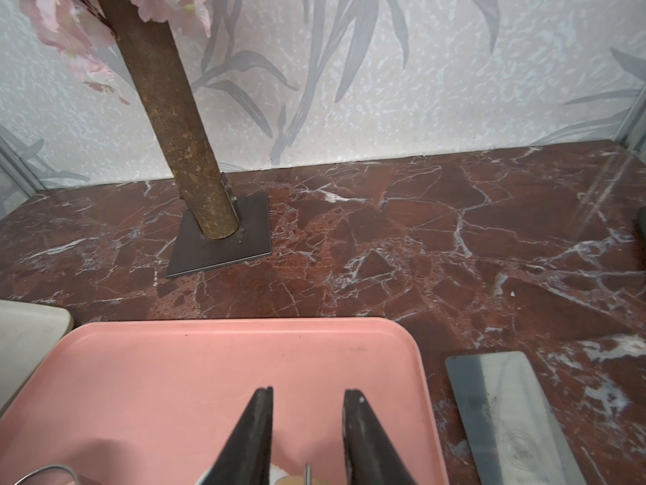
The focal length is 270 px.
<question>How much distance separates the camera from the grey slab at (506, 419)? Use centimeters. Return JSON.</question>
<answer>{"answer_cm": 20.6}</answer>
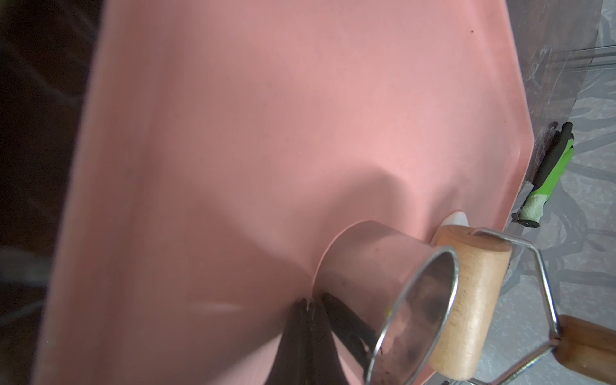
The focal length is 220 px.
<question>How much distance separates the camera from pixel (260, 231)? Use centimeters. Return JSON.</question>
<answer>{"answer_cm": 7.4}</answer>
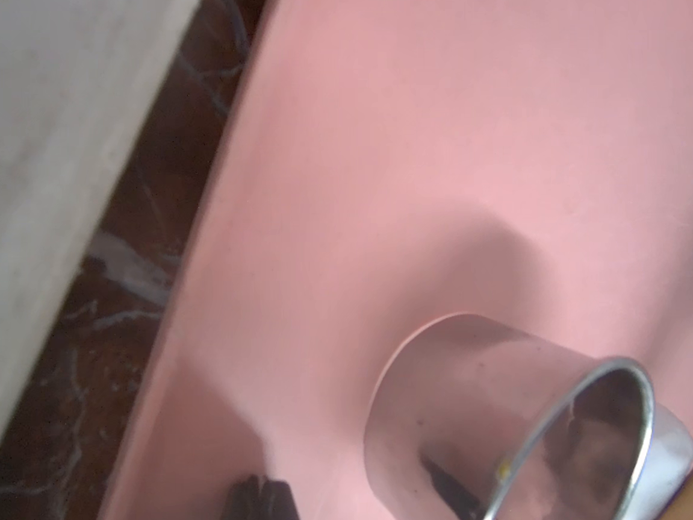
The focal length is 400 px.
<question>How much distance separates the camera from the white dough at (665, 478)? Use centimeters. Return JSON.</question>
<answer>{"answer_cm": 18.2}</answer>
